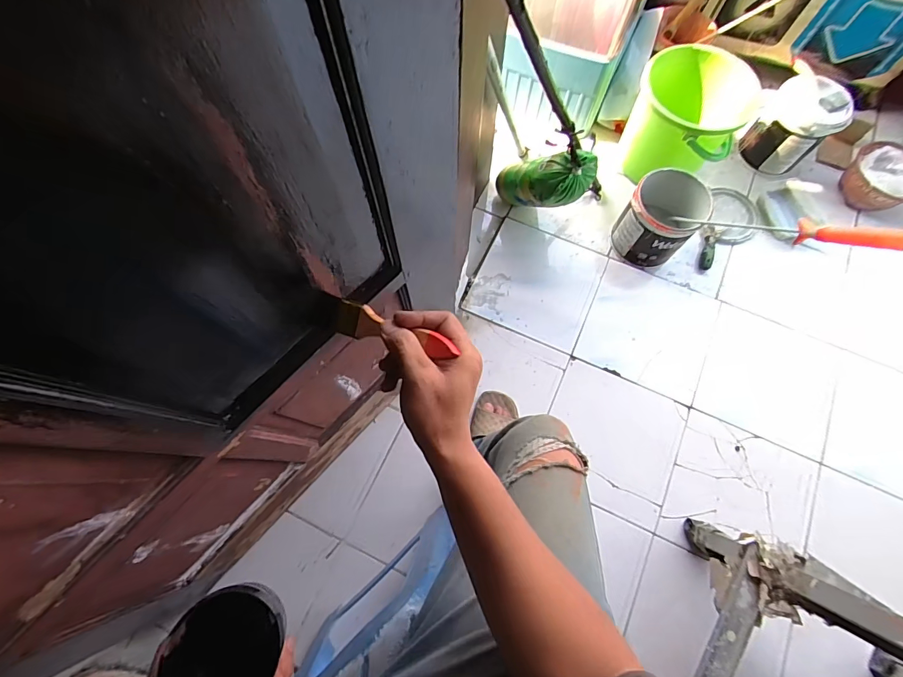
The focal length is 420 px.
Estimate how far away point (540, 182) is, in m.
0.954
